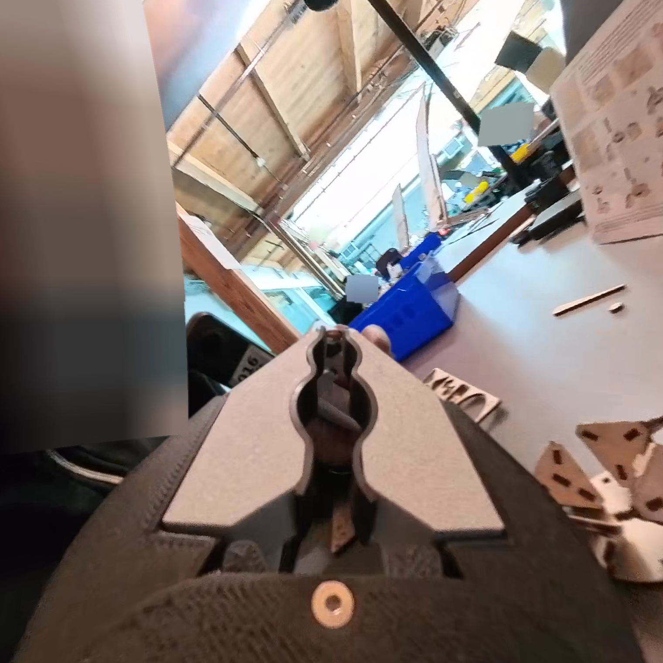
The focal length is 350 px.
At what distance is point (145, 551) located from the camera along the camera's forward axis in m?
0.057

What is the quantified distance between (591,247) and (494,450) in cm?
42.8

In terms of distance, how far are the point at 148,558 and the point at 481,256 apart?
922 millimetres

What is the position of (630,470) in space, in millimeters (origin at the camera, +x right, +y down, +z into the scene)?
(120, 56, 134)

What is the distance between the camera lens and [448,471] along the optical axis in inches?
2.81

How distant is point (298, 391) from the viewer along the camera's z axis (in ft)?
0.315

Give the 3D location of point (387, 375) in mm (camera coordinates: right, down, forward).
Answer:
(17, 14, 102)

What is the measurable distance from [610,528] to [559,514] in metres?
0.082

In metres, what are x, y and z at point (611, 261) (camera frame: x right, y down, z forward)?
(0.264, -0.063, 0.334)

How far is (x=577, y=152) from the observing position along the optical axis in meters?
0.374

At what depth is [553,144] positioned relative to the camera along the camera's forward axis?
9.001ft

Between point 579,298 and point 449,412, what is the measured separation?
1.013 ft

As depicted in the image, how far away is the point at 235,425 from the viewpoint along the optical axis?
8.4 cm

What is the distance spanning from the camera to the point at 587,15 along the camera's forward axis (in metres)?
0.350

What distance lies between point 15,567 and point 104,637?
214 mm

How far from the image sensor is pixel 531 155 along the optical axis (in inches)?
120.96

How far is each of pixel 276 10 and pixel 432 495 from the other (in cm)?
468.5

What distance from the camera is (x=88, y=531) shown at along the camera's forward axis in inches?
2.37
